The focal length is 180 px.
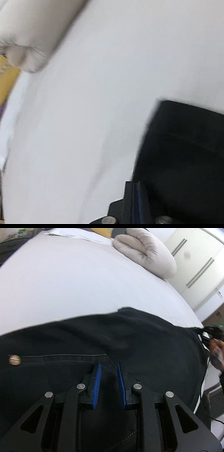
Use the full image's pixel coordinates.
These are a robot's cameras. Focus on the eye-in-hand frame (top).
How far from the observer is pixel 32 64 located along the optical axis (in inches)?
38.07

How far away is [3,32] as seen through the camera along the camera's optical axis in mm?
671

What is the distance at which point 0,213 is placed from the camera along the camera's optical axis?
155.3cm

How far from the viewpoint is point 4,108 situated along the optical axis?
1.433m

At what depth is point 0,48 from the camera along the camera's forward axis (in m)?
0.815

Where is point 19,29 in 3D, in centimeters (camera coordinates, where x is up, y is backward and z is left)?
(39.4, -68.2, 43.2)

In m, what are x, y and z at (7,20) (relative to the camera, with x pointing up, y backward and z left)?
(0.452, -0.654, 0.503)

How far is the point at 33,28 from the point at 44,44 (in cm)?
10.0

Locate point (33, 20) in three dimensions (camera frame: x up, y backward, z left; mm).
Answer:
(431, -687, 366)

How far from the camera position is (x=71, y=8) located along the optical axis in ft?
2.504

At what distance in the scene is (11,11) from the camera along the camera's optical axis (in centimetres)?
64.8

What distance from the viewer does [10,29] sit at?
671 millimetres

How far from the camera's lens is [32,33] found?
2.325ft
